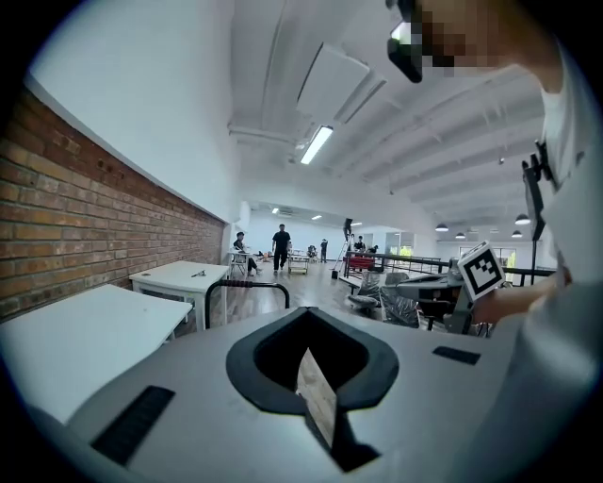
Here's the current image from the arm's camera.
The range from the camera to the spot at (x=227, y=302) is 2.065 m.
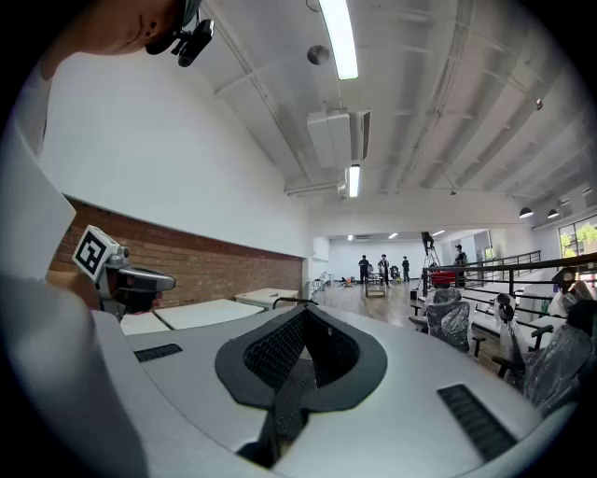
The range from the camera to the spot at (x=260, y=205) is 2.109 m.
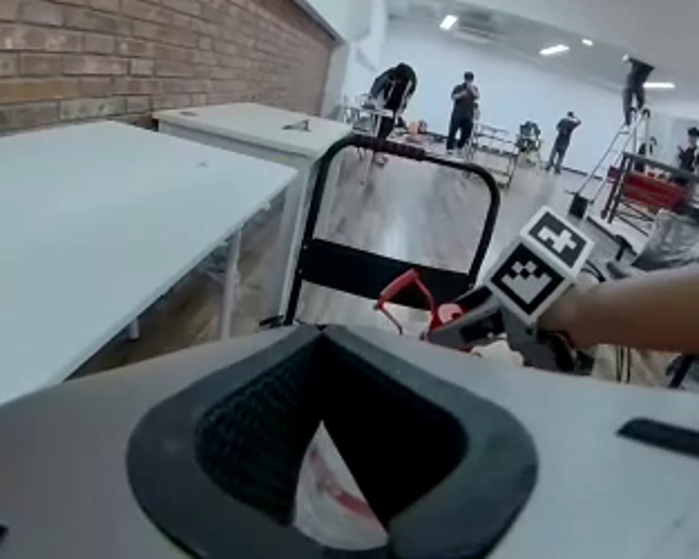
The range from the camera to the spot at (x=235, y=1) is 1.052 m.
